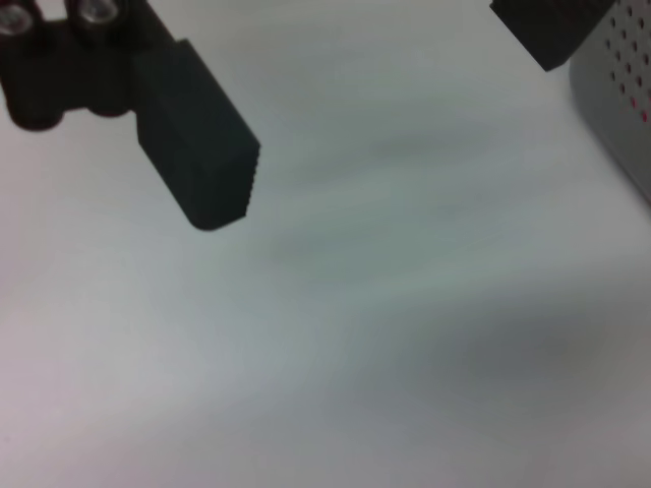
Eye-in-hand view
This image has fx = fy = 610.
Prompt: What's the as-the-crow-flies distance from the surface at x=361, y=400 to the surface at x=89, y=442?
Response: 10.1 cm.

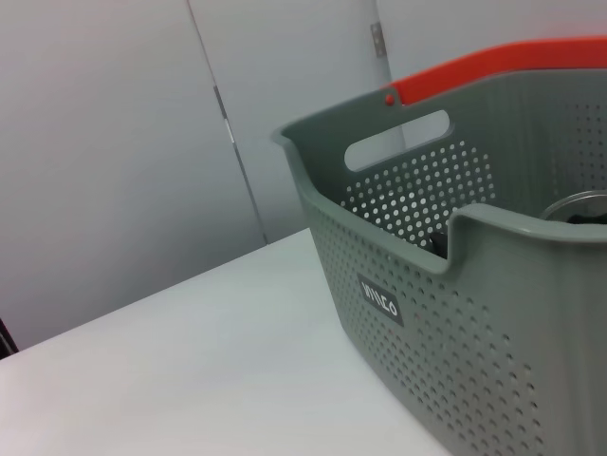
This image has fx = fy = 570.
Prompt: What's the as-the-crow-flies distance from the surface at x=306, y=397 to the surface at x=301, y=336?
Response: 9.0 cm.

